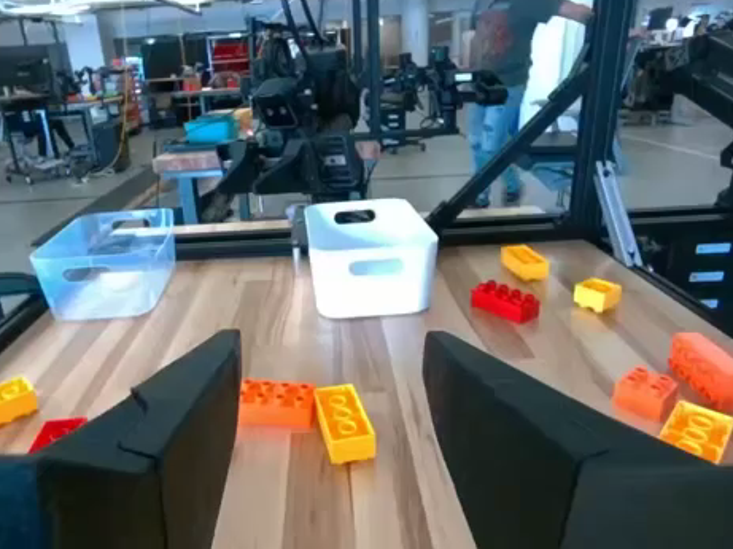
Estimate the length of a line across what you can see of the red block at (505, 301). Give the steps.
Real size ~ 6.9 cm
Opposite edges: (472, 291), (537, 312)
Apparent size = sqrt((537 - 472)**2 + (312 - 291)**2) = 68 px
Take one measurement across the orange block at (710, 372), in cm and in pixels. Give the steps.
Real size ~ 3.7 cm
Opposite edges: (696, 391), (726, 353)
Apparent size = sqrt((726 - 696)**2 + (391 - 353)**2) = 48 px
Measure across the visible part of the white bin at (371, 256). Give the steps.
Real size ~ 13.1 cm
Opposite edges: (311, 263), (436, 253)
Apparent size = sqrt((436 - 311)**2 + (263 - 253)**2) = 125 px
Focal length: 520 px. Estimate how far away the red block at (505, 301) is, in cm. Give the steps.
Depth = focal length * real size / apparent size = 520 * 6.9 / 68 = 52.8 cm
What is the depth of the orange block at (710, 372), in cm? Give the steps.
Depth = focal length * real size / apparent size = 520 * 3.7 / 48 = 40.1 cm
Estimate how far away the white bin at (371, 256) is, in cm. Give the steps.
Depth = focal length * real size / apparent size = 520 * 13.1 / 125 = 54.5 cm
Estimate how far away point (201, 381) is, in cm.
7.9
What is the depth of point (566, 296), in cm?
58.0
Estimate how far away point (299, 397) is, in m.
0.41
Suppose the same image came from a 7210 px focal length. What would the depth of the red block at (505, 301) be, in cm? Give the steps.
Depth = focal length * real size / apparent size = 7210 * 6.9 / 68 = 731.6 cm
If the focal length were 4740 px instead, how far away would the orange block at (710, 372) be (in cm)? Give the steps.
Depth = focal length * real size / apparent size = 4740 * 3.7 / 48 = 365.4 cm
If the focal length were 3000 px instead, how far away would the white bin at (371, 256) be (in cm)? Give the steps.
Depth = focal length * real size / apparent size = 3000 * 13.1 / 125 = 314.4 cm
